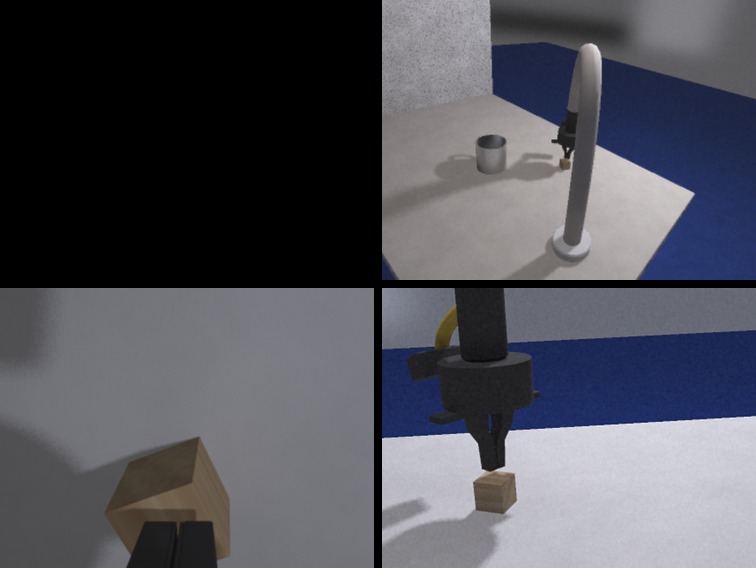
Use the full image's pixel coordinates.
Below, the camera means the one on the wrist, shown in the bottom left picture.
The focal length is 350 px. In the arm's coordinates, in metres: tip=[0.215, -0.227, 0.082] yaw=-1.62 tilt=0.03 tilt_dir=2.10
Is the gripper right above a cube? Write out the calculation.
Cube: pixel (171, 494)
Where the gripper would land: (182, 522)
Gap right in the picture ~ -0.003 m
Gap up in the picture ~ 0.009 m
Picture right, in the arm's axes = (cos(yaw), sin(yaw)) = (cos(-1.62), sin(-1.62)) = (-0.049, -0.999)
Picture up, in the arm's axes = (-sin(yaw), cos(yaw)) = (0.999, -0.049)
Move = gap right * picture right + gap up * picture up = -0.003 * (-0.049, -0.999) + 0.009 * (0.999, -0.049) = (0.009, 0.003) m
Target = tip + move = (0.215, -0.227) + (0.009, 0.003) = (0.224, -0.224) m
Length of the move = sqrt(0.009**2 + 0.003**2) = 0.009 m
Lined up (within 0.02 m)? 0.009 < 0.02, so yes
